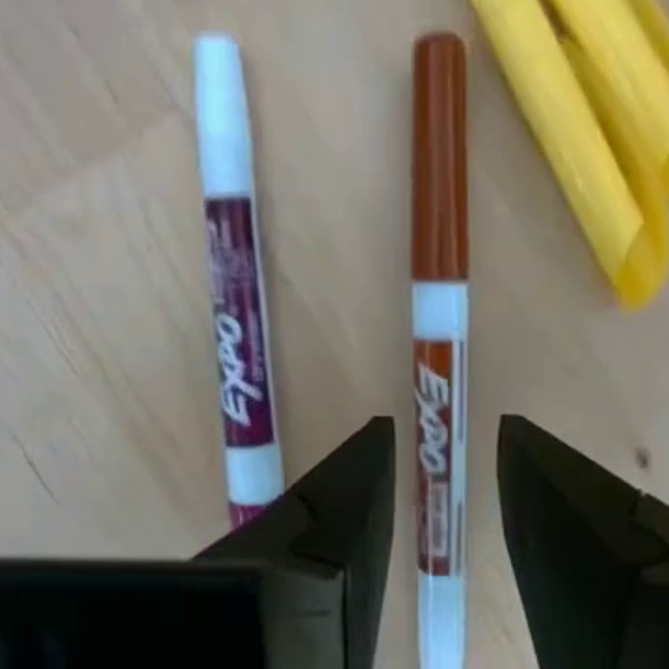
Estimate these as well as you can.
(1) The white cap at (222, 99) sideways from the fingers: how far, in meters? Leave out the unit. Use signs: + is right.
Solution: -0.043
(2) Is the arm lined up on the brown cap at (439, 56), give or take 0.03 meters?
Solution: no
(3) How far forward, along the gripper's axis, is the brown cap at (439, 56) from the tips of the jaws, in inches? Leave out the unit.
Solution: 1.0
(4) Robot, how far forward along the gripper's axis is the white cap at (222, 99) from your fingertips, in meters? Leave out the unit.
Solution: 0.028
